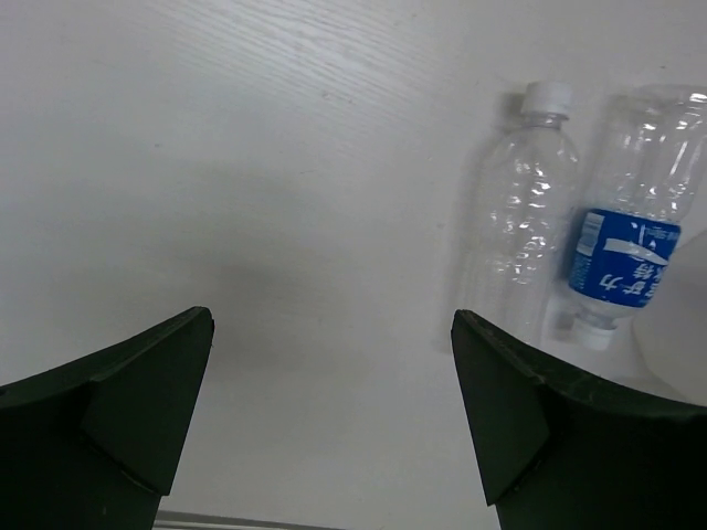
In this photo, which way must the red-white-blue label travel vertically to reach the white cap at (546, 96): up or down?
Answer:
up
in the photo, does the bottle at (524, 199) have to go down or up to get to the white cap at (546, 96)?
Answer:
up
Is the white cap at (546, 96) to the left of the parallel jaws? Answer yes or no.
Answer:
no
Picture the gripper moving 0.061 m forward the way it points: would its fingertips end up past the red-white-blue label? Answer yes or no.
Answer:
no
